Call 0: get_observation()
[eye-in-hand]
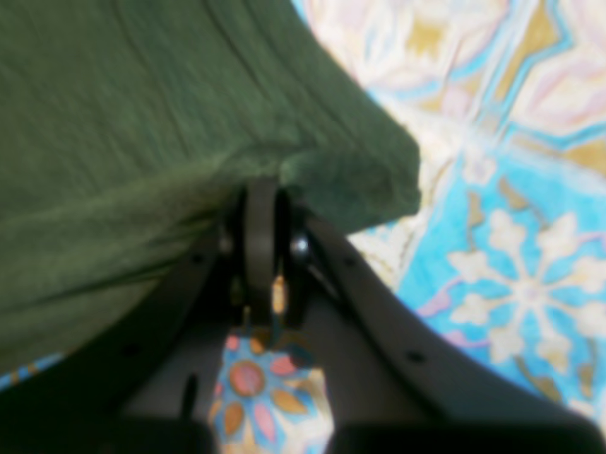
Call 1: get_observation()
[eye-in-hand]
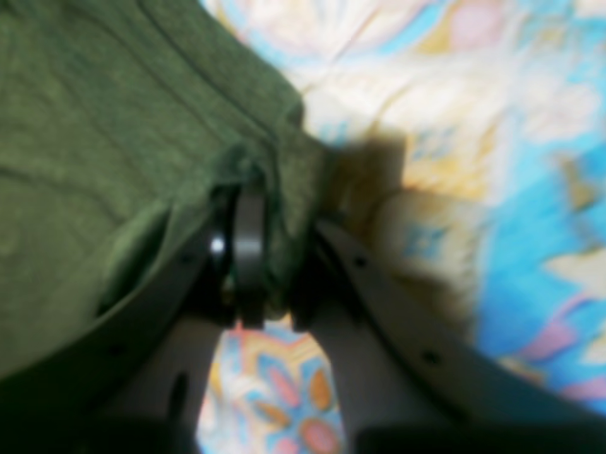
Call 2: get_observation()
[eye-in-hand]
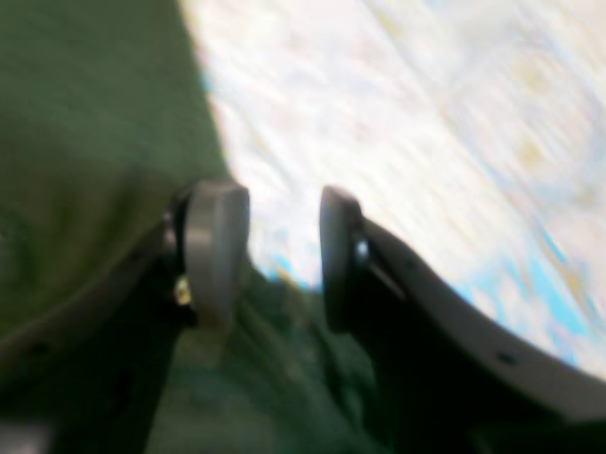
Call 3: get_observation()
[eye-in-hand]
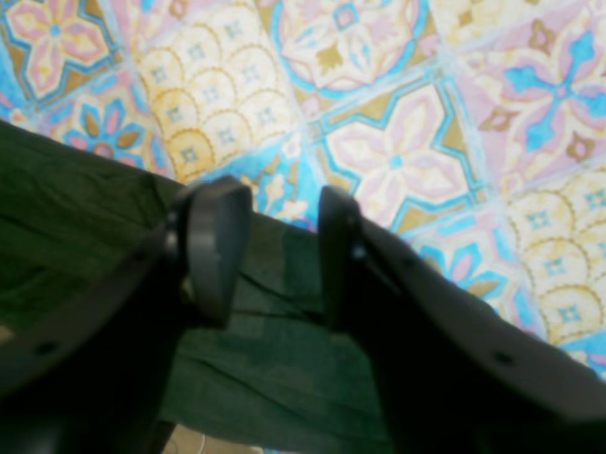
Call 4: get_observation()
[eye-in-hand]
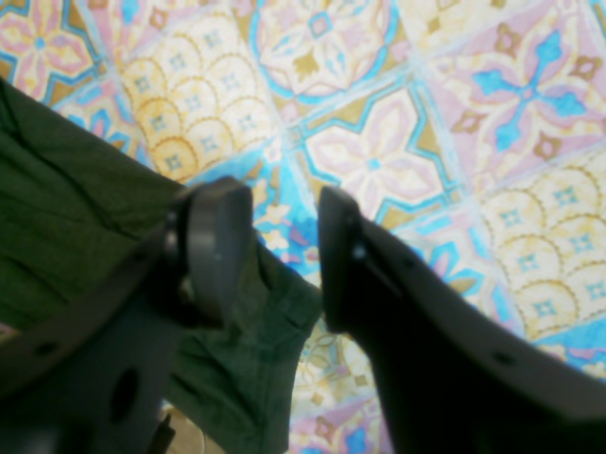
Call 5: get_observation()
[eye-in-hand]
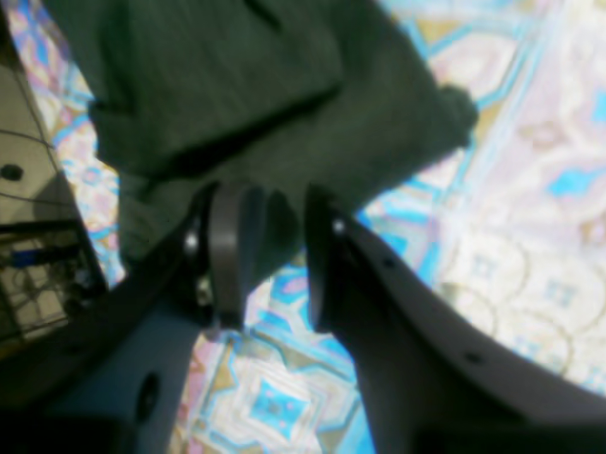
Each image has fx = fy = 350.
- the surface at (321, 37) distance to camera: 0.166 metres.
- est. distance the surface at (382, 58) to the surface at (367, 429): 0.181 metres.
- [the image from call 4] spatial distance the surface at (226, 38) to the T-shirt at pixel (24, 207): 0.192 metres.
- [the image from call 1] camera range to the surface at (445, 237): 0.101 metres.
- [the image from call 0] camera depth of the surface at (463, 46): 0.144 metres.
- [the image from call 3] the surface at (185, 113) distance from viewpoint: 0.217 metres.
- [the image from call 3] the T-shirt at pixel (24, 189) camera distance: 0.231 metres.
